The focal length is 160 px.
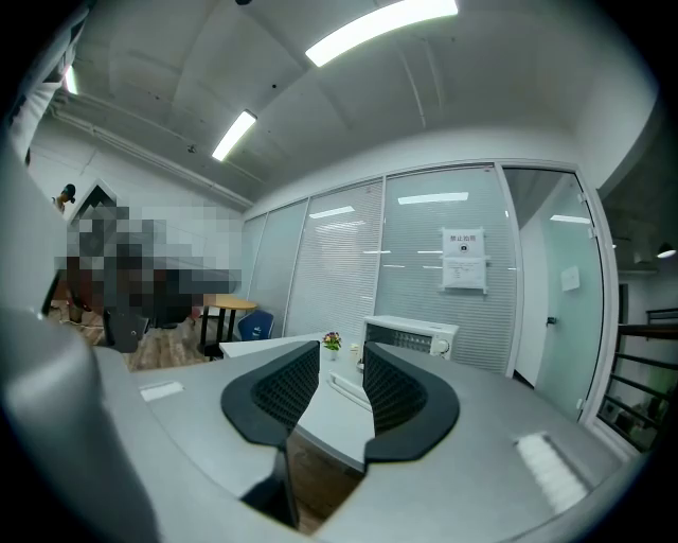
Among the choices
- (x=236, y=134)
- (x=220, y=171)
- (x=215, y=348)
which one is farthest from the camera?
(x=220, y=171)

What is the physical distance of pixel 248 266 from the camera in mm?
2609

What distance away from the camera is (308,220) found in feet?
6.492

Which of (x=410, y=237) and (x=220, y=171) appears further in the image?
(x=220, y=171)

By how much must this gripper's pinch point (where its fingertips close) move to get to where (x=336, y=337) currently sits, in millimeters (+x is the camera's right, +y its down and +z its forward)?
(-15, 316, 687)

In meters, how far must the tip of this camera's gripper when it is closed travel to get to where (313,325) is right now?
1.589

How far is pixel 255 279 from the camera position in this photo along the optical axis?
7.801 feet

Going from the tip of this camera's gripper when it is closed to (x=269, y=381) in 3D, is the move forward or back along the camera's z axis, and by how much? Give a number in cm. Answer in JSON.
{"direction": "back", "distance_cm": 4.8}

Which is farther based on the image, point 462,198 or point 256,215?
point 256,215

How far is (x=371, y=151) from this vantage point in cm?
166.4

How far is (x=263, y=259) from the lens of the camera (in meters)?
2.377

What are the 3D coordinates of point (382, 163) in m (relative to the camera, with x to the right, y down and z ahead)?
(0.461, -1.120, 1.535)

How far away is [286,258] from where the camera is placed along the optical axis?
2043 millimetres

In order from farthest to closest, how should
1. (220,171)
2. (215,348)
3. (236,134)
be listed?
(220,171) > (236,134) > (215,348)

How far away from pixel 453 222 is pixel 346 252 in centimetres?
96.7

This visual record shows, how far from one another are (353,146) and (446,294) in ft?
6.822

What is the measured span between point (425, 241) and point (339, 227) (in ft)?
2.860

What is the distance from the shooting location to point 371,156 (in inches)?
64.89

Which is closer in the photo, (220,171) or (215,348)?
(215,348)

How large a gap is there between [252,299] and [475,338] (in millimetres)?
2721

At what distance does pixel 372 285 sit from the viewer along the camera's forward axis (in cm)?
132.9

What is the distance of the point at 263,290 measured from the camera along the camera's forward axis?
219.1 centimetres

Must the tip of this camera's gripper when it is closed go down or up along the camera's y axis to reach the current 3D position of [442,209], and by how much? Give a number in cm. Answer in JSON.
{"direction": "up", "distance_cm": 51.8}

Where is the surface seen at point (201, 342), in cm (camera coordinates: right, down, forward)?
(-193.0, 104.5, 169.3)

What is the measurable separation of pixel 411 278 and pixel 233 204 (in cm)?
393.4

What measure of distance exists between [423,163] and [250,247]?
292.6cm

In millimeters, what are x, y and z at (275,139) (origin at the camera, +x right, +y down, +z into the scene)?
(-1163, -2300, 2322)
